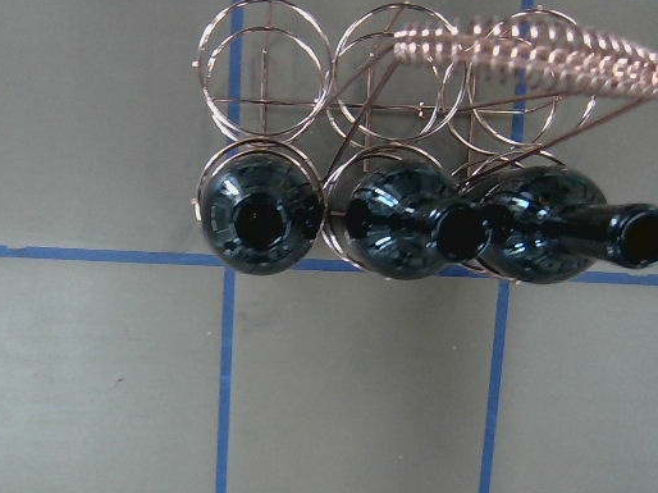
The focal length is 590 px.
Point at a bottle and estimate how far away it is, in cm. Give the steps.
Location: (553, 219)
Endpoints: (562, 166), (580, 272)
Size in the image = √((580 − 562)² + (272 − 166)²) = 108 px
Real size ≈ 6.2 cm
Distance from the camera = focal length × real size ÷ size in the image = 590 × 6.2 ÷ 108 = 33.9 cm
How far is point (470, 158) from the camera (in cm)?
49.6
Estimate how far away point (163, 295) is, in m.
0.512
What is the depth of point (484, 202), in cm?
36.6
